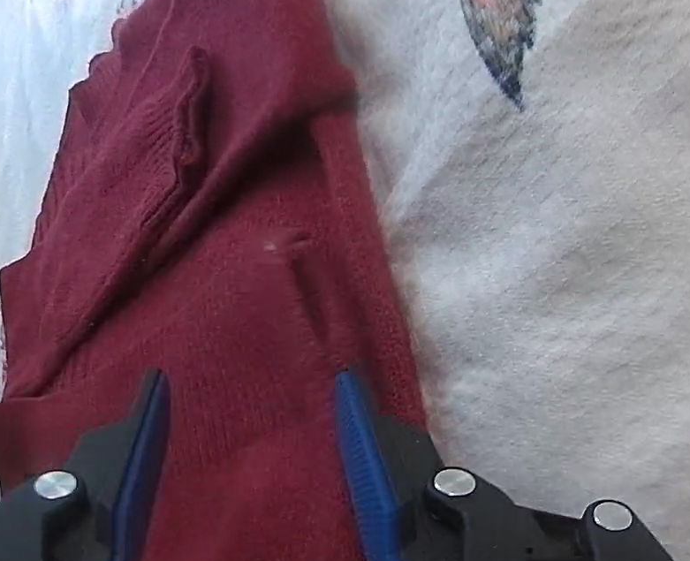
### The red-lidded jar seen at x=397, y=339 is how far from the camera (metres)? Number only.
red-lidded jar not found

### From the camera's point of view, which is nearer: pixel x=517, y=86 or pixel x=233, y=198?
pixel x=517, y=86

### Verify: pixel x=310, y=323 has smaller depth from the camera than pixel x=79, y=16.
yep

